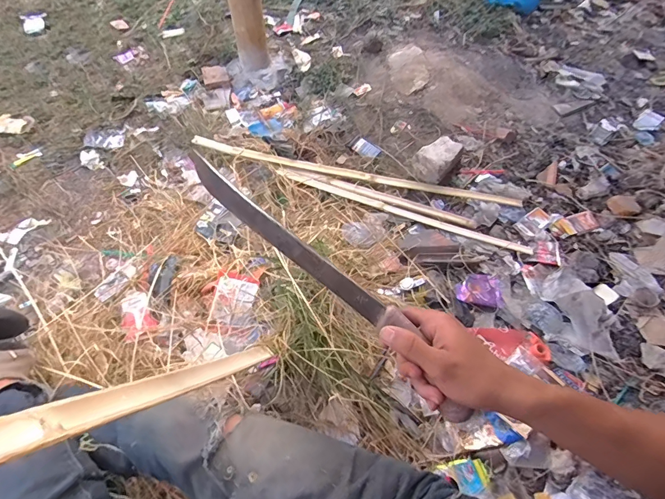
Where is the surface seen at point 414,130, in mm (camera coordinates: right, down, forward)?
(280, -407, 1311)

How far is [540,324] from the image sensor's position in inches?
37.75

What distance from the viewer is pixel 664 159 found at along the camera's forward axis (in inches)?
46.99

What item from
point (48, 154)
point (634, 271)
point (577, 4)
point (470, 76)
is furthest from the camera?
point (577, 4)

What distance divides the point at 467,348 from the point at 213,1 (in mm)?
1829

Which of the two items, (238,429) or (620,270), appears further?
(620,270)

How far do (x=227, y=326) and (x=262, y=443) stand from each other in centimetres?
39.4

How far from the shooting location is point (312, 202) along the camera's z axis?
1.10m

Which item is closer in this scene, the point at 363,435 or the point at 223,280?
the point at 363,435

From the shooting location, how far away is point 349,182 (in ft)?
3.85

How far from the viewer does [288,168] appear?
1151 millimetres

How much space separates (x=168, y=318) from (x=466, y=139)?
1.08m

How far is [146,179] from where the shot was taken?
3.859ft

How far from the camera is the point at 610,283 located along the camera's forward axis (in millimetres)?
1033

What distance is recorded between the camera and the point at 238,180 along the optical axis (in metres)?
1.13

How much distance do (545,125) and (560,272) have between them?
56.2 cm

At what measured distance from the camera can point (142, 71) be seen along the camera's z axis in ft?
4.67

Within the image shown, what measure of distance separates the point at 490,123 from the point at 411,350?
1202 mm

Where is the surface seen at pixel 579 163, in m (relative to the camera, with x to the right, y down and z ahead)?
(0.795, -0.277, 1.237)

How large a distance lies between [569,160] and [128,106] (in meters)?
1.48

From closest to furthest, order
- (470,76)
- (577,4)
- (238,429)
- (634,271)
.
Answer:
(238,429)
(634,271)
(470,76)
(577,4)

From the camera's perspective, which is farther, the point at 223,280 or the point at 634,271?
the point at 634,271

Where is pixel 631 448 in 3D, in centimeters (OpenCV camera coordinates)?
(25.9, 17.2, 33.3)
